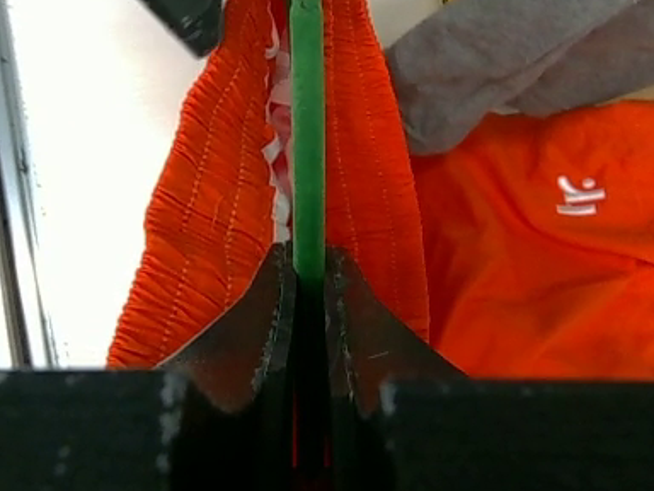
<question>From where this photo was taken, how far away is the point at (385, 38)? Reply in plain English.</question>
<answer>Depth: 471 millimeters.</answer>
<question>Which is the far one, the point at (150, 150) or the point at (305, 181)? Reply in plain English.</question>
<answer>The point at (150, 150) sits farther back.</answer>
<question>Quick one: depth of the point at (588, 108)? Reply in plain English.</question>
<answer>About 432 millimeters.</answer>
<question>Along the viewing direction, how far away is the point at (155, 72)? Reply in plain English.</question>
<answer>Roughly 441 millimeters from the viewpoint.</answer>
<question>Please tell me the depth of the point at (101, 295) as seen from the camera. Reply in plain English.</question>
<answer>Looks like 432 millimeters.</answer>
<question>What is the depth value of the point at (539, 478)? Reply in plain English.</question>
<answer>Roughly 38 millimeters.</answer>
